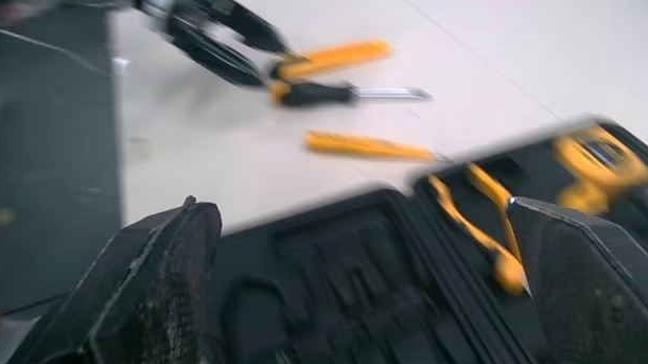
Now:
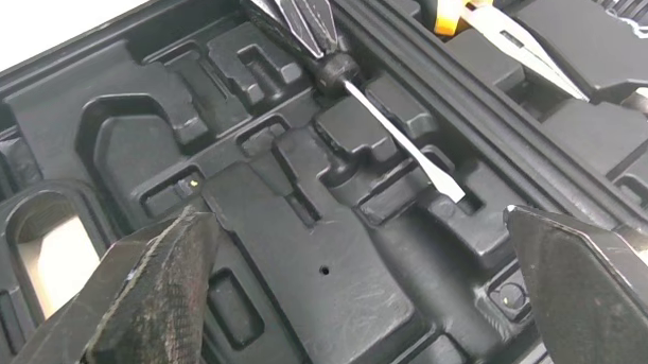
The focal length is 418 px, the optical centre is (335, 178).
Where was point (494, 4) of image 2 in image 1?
hidden
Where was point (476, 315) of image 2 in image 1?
out of view
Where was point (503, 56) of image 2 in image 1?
hidden
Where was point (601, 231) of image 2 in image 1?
on the gripper
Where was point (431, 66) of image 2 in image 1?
[485, 319]
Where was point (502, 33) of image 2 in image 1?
hidden
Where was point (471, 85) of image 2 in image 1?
[514, 346]
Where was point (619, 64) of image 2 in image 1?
out of view
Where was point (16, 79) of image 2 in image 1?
hidden
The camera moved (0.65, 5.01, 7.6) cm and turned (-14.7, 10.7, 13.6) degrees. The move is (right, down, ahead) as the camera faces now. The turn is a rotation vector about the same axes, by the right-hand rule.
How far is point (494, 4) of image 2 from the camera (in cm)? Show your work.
Match in image 1: hidden, so can't triangulate
Depth by eye: about 22.4 cm
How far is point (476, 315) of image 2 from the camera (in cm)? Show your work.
Match in image 1: out of view, so can't triangulate
Depth by eye: about 15.0 cm
